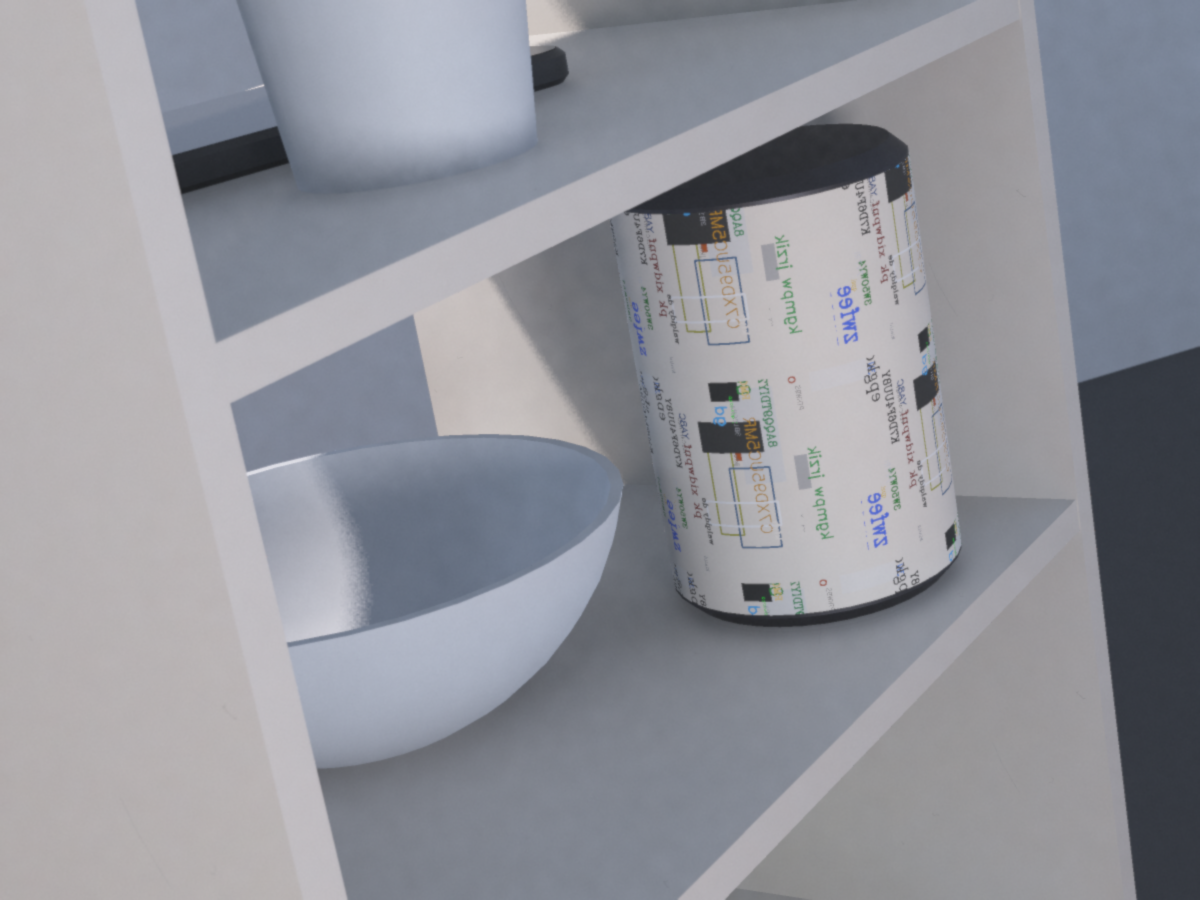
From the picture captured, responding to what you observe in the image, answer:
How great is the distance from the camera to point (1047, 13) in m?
4.206

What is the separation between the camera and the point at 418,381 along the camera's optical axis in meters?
3.888

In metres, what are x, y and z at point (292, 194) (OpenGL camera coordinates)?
(-0.059, 0.049, -0.414)

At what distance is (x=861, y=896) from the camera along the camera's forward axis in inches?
25.81

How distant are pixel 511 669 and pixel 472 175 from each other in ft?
0.407

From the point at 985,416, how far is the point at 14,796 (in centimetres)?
31.0

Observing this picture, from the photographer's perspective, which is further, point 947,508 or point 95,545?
point 947,508

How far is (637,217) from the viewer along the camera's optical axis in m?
0.501

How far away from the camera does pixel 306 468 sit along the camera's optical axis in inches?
22.39

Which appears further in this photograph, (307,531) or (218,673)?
(307,531)

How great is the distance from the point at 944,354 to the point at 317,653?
0.700 feet

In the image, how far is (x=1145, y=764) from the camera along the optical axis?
9.217 ft

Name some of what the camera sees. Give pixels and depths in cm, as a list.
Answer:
- can [792, 380]: 49.7 cm

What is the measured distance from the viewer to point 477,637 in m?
0.454

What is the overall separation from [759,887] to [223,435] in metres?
0.414

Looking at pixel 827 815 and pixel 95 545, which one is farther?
pixel 827 815

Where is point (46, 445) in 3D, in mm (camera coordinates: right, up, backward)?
(-81, 1, -312)

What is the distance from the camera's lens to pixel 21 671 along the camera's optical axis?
0.334 metres
